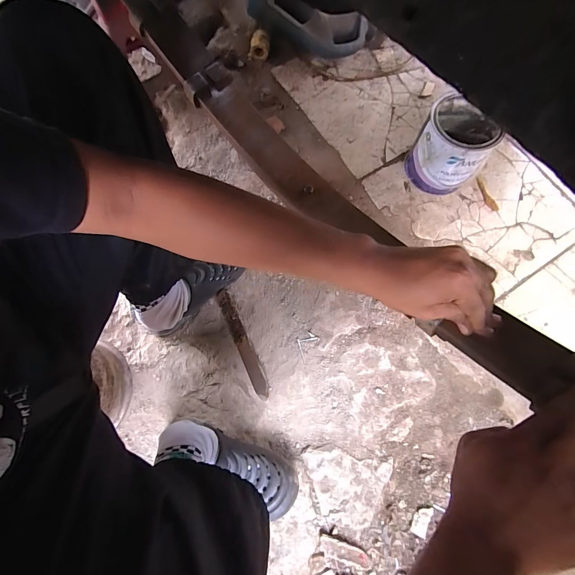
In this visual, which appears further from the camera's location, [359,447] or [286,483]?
[359,447]

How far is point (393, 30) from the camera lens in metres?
0.170

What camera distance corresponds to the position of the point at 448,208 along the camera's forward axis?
0.743 m

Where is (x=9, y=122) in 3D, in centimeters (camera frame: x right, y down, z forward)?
(-18.6, -11.1, 20.9)

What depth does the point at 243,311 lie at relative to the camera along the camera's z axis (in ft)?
2.196

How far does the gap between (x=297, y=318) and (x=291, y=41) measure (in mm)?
740

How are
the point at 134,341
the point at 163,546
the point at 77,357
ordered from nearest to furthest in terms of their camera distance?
the point at 163,546 < the point at 77,357 < the point at 134,341

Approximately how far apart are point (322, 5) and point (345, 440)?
3.304 ft

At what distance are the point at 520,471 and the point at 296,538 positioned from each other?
0.458 m

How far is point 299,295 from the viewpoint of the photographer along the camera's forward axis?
0.686m

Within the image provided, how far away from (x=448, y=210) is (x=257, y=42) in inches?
25.29

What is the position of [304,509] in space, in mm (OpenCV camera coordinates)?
(30, 401, 564)

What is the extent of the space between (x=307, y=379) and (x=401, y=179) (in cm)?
53.0

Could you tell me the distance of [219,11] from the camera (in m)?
0.876

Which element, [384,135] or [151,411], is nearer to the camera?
[151,411]

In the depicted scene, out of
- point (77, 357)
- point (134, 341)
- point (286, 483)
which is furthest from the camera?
point (134, 341)

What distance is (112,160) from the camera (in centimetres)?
26.7

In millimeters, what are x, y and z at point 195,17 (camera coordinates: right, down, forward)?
(-263, -774, 897)

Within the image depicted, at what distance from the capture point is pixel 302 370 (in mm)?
650

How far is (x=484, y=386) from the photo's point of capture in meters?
0.629

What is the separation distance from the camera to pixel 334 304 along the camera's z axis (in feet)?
2.168

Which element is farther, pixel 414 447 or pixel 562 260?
pixel 562 260

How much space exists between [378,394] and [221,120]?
0.572 meters
